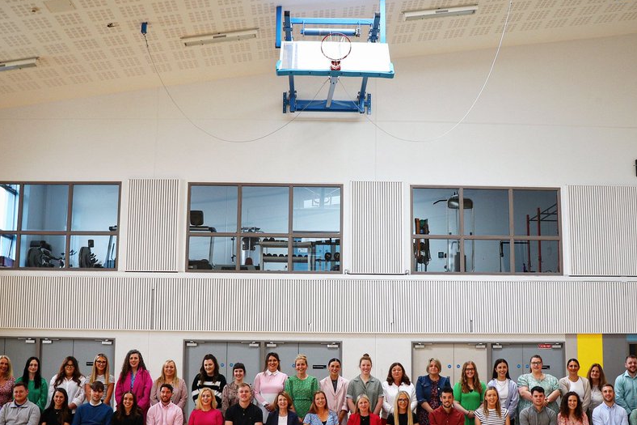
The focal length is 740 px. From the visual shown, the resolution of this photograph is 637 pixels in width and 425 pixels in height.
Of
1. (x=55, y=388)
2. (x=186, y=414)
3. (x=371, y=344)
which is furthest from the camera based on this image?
(x=371, y=344)

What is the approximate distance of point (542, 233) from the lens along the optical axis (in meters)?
14.2

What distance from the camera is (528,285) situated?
13832 mm

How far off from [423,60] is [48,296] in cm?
847

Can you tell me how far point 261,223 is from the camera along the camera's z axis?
14142 mm

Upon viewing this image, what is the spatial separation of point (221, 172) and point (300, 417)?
6.43 metres

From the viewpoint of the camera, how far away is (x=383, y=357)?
44.6 ft

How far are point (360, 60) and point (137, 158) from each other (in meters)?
5.57

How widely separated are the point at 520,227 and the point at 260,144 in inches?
207

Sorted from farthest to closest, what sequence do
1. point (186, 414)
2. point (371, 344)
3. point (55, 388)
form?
point (371, 344), point (186, 414), point (55, 388)

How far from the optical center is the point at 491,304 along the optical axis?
45.1ft

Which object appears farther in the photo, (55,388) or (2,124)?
(2,124)

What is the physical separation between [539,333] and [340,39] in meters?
6.54

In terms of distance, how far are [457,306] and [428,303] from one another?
556 millimetres

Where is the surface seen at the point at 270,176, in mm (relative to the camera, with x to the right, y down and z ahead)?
(-916, -690, 14203)

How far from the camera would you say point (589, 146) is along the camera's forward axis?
1440 centimetres

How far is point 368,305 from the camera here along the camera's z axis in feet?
44.9

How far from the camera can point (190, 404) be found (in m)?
13.7

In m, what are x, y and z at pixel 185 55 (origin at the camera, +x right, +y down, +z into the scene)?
(-2.39, -2.82, 13.54)

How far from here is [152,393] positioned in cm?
887

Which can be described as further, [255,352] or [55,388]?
[255,352]

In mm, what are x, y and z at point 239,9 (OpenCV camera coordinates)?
(-1288, -3323, 12357)
